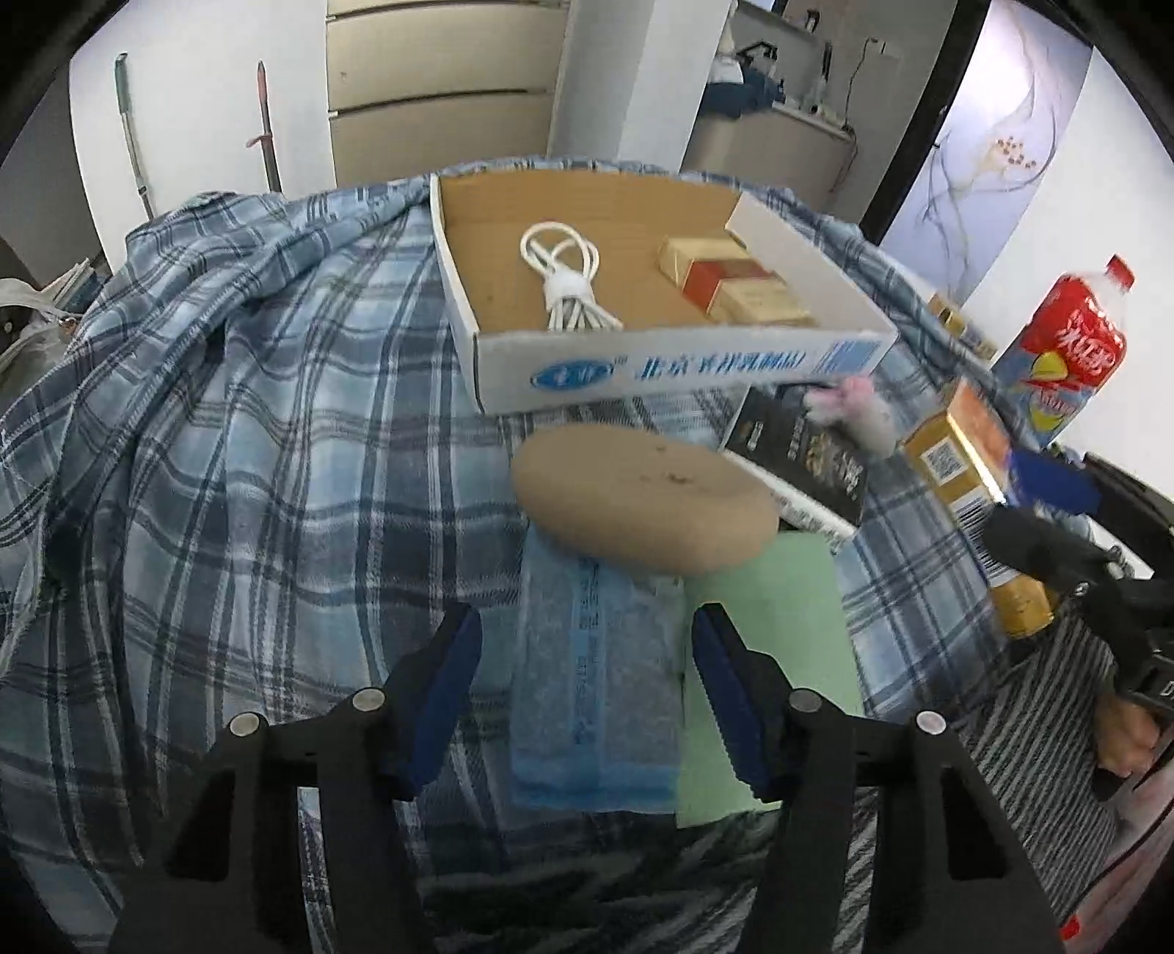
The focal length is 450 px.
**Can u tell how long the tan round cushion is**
0.073 m

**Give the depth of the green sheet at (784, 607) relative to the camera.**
0.128 m

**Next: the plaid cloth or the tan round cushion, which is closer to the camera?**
the tan round cushion

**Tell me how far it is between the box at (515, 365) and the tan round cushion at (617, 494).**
0.070 m

